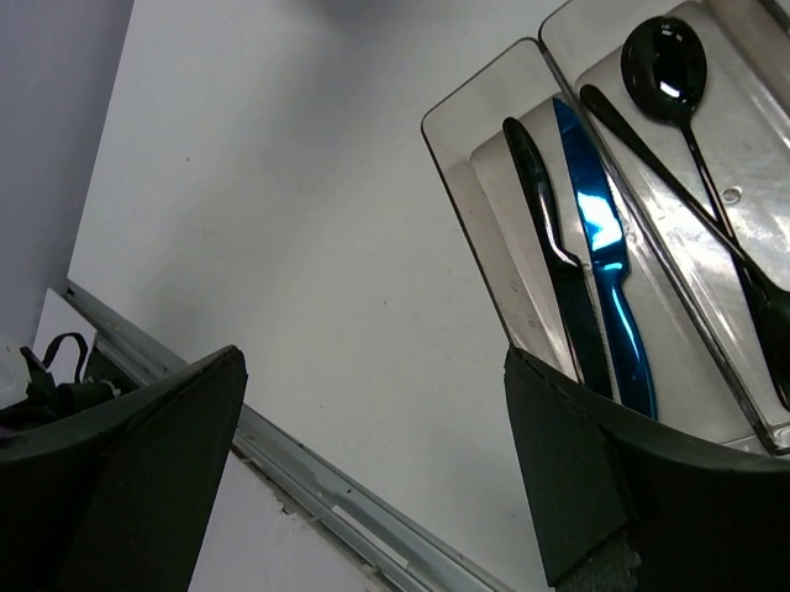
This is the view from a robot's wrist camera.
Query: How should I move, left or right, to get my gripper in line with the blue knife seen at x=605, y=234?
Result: right
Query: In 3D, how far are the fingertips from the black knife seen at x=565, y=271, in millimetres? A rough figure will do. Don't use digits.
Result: one hundred seventy-six millimetres
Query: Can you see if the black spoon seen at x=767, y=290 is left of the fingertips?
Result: no
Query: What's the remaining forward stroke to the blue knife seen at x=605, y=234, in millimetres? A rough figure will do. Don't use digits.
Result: one hundred twenty-two millimetres
